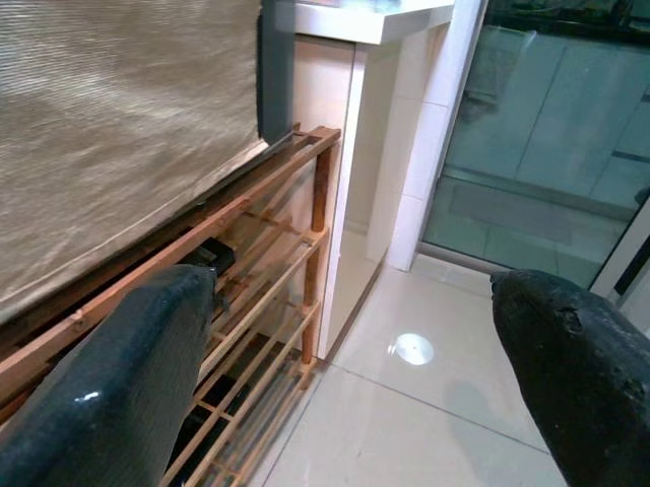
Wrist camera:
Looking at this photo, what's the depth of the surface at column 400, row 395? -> roughly 0.948 m
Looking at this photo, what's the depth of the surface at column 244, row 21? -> roughly 0.360 m
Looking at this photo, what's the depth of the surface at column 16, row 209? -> roughly 0.227 m
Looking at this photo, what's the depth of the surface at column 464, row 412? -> roughly 0.927 m
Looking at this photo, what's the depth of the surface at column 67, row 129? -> roughly 0.238 m
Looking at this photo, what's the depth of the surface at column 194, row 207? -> roughly 0.392 m
